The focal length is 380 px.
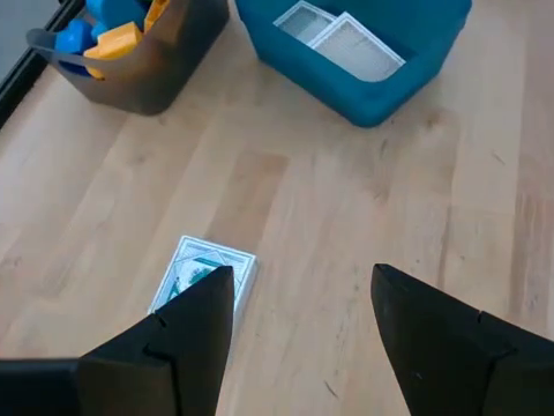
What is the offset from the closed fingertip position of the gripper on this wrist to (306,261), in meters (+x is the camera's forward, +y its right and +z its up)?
(0.189, 0.017, -0.023)

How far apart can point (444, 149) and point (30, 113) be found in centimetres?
45.2

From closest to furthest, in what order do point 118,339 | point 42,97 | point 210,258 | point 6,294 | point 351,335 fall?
point 118,339, point 351,335, point 210,258, point 6,294, point 42,97

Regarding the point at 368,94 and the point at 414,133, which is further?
the point at 414,133

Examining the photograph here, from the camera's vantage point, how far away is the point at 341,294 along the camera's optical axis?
0.928 feet

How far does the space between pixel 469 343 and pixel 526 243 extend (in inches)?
10.41

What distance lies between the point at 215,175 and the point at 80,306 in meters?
0.163

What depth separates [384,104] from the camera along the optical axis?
0.315m

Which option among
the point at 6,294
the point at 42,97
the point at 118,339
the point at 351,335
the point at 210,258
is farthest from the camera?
the point at 42,97

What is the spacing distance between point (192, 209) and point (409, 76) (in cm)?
21.7

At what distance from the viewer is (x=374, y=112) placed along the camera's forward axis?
12.67 inches

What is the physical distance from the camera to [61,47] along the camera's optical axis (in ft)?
1.201

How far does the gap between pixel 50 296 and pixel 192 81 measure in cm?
25.8

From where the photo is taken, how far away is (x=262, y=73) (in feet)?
1.310

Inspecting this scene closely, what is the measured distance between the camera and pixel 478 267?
0.908 feet

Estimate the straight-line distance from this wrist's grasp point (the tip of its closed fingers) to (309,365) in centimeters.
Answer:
17.9

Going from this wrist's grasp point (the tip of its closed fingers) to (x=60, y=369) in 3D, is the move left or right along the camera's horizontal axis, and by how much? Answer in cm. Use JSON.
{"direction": "left", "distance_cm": 2.7}

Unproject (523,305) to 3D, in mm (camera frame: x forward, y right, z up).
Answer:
(261, 170, -67)

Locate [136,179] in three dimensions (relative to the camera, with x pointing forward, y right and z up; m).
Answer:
(0.361, -0.137, 0.028)

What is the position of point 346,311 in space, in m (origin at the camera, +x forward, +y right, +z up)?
(0.276, 0.051, -0.076)

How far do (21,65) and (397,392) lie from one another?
1.754 feet

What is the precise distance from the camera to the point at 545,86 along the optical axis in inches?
13.30

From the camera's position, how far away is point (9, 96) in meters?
0.432

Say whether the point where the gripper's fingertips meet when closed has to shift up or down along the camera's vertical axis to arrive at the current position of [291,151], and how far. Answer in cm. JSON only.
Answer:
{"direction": "up", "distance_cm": 7.2}

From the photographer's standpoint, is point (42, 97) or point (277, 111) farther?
point (42, 97)

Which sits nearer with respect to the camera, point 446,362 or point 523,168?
point 446,362

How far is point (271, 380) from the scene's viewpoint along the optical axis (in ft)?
0.859
